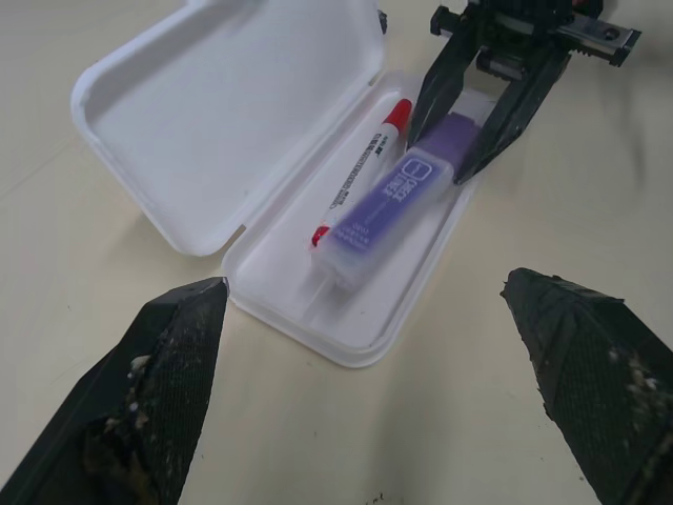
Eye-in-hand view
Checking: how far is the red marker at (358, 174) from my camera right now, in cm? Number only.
23.2
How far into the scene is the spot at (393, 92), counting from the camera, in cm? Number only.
28.8
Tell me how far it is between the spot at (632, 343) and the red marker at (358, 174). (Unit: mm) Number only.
181
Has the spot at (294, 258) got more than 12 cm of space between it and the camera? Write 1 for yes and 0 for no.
1
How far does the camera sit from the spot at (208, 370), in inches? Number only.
3.4
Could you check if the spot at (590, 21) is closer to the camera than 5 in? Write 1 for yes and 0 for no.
0
